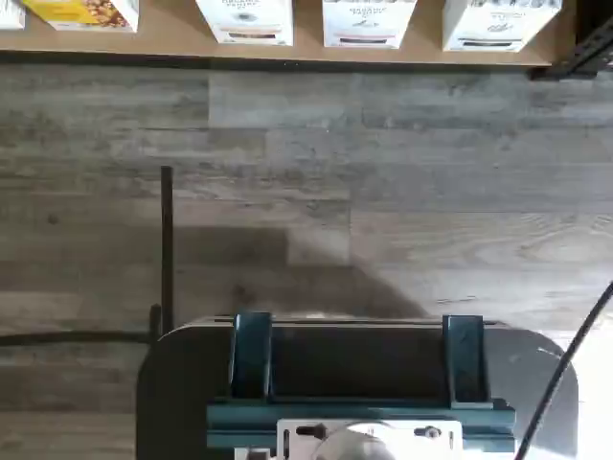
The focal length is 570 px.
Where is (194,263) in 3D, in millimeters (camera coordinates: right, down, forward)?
(-208, 39, 1001)

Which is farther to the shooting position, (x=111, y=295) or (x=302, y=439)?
(x=111, y=295)

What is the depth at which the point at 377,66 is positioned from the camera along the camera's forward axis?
3.180 feet

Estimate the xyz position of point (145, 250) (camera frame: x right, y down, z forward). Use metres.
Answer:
(-0.294, 0.017, 1.003)

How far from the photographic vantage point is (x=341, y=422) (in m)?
0.562

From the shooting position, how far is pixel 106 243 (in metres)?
1.005

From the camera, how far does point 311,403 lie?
580 mm

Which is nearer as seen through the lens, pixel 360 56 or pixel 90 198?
pixel 360 56

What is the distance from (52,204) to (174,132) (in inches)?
9.69

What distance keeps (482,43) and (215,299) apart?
23.41 inches

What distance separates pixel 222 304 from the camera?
0.998m

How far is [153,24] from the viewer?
3.049 feet

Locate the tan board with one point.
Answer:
[173, 36]

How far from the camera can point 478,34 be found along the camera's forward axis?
0.835 meters

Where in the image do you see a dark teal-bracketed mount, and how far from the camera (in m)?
(253,359), 0.603 m

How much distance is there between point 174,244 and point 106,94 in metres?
0.284

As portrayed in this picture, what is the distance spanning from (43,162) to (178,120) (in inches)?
9.66

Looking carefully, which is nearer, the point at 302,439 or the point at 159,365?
the point at 302,439

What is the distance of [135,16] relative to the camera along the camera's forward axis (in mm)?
916
